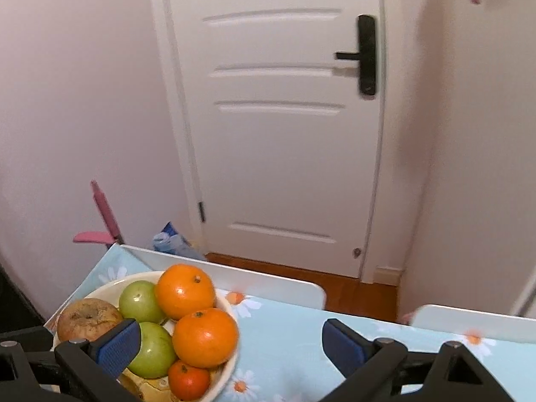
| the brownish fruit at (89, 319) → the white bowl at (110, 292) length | 8.5 centimetres |
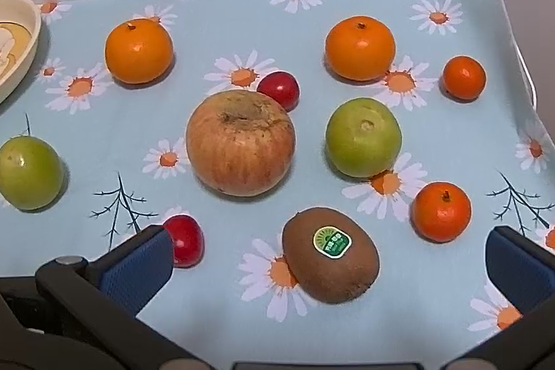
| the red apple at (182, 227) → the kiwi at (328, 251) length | 9.4 centimetres |
